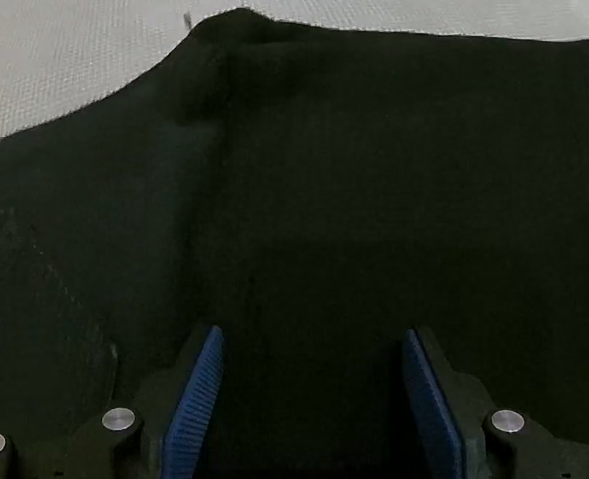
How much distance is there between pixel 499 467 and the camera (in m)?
0.066

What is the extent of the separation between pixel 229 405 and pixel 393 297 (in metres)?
0.057

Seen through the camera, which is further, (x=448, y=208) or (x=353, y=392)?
(x=448, y=208)

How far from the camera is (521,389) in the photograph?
0.119 meters

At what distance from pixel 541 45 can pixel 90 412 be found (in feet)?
0.794

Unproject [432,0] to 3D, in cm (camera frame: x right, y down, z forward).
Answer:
(8.0, -13.8, 22.6)

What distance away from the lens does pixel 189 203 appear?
14.0 cm

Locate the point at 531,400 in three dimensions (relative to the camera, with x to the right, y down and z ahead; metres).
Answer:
(0.072, 0.050, 0.117)

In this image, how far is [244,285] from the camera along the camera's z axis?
131 millimetres

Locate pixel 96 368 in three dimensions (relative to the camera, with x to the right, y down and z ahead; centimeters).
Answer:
(-5.8, 3.8, 11.8)

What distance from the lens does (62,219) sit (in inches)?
5.25

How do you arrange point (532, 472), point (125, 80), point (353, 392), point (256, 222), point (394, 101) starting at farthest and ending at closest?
point (125, 80), point (394, 101), point (256, 222), point (353, 392), point (532, 472)

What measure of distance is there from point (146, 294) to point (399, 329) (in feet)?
0.245

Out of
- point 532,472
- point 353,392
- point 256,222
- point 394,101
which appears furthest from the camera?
point 394,101

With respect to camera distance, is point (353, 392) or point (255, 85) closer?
point (353, 392)

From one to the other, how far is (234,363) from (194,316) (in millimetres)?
18

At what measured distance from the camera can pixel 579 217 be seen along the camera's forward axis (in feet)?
0.469

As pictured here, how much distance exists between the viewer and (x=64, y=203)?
0.444 feet

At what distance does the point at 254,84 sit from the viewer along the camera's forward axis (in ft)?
0.516

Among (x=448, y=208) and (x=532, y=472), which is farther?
(x=448, y=208)

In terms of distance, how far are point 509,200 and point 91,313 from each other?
14.3 cm

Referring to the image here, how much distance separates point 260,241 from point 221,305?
0.076 feet

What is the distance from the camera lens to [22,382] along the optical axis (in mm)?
115
